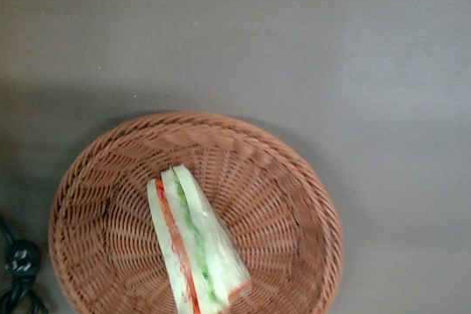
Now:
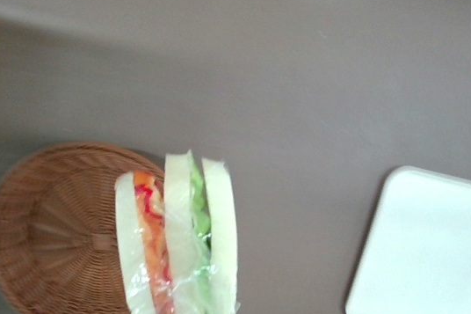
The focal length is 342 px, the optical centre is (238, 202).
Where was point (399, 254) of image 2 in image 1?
out of view
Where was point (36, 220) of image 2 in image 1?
[111, 223]
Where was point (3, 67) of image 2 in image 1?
[38, 10]
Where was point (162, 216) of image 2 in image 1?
moved
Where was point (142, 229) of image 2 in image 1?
moved
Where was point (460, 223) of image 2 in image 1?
out of view
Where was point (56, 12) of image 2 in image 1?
out of view
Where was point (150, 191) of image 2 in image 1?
moved
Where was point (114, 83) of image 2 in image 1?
[199, 16]
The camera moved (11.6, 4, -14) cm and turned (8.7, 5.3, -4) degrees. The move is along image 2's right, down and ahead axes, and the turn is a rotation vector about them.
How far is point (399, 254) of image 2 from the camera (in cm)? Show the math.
In image 1: out of view, so can't triangulate
Depth by eye ≈ 53.3 cm
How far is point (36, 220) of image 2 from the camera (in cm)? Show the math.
In image 1: (111, 223)
Lens distortion: small
Without the rotation = (111, 223) rotated by (-8.7, -5.3, 4) degrees = (68, 267)
Shift in y = 267 - 220 = 47 px
Pixels from centre = 267 - 202 = 65 px
Depth = (focal length * move down - pixels from centre * move ahead) / shift = (342 * 4 - 65 * (-14)) / 47 = (1368 - (-910)) / 47 = 2278 / 47 = 48.5 cm
